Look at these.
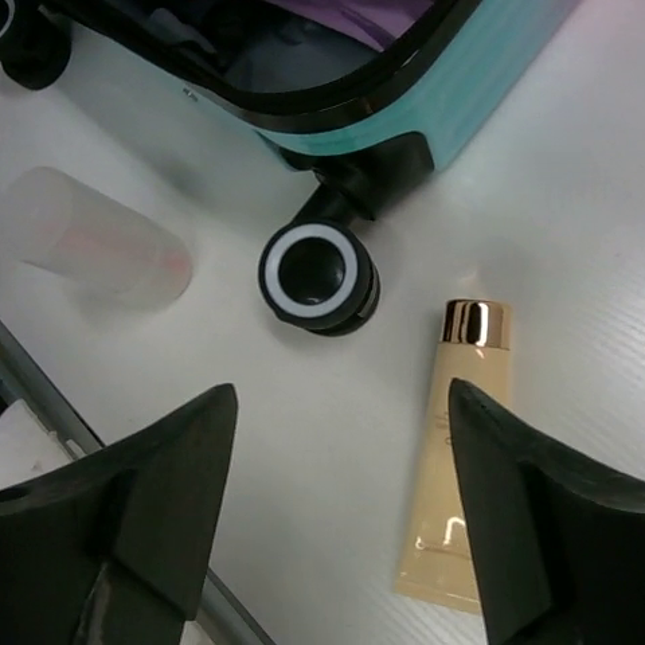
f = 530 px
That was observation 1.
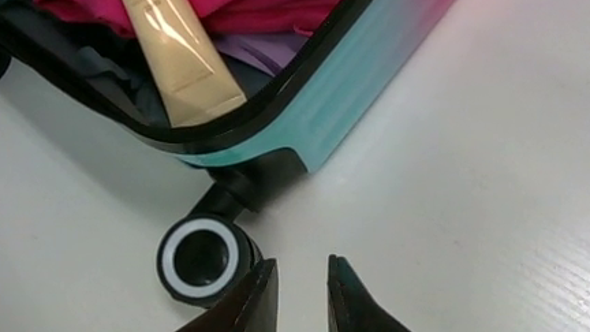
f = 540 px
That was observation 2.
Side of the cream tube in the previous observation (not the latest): right.
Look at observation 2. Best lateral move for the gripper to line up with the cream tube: left.
